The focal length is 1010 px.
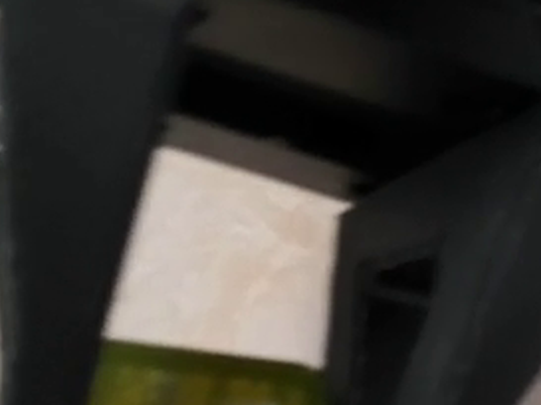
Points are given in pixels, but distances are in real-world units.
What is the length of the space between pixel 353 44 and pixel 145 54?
0.086ft

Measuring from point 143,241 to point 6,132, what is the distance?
0.680ft

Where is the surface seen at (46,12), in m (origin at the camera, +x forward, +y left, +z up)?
(0.105, 0.024, 0.020)

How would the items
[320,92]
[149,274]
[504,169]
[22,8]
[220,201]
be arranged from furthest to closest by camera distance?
[220,201]
[149,274]
[320,92]
[504,169]
[22,8]

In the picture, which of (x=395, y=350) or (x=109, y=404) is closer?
(x=109, y=404)

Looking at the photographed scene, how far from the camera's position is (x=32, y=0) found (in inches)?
4.10

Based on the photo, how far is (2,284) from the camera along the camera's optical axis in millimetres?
111

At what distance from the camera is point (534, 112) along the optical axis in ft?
0.41

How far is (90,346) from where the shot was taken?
0.11 meters

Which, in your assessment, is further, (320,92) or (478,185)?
(320,92)

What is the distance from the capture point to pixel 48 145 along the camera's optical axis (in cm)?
10.7

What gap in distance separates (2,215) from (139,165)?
1.6 centimetres

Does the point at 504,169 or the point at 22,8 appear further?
the point at 504,169

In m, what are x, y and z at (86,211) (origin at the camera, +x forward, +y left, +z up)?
(0.109, 0.020, -0.001)

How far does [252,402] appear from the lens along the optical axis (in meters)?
0.14

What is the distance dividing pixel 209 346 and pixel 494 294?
17.4 cm

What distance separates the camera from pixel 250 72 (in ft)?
0.51

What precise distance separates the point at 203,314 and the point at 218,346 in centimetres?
1.2

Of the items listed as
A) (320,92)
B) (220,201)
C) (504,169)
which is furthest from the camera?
(220,201)

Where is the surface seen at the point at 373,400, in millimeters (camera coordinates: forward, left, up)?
(155, -16, -31)

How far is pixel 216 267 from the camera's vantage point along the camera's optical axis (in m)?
0.31

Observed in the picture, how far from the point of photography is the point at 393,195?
0.16 meters
